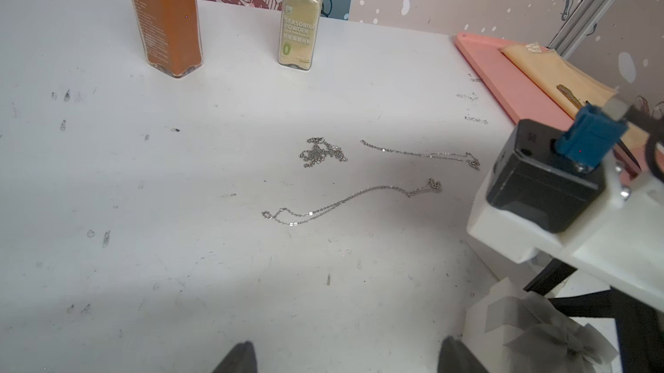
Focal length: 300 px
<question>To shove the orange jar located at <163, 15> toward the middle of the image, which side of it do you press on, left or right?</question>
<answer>left</answer>
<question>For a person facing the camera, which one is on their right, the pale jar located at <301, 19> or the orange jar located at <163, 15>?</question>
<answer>the orange jar</answer>
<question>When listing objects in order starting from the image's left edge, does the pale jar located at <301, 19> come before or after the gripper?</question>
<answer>before</answer>
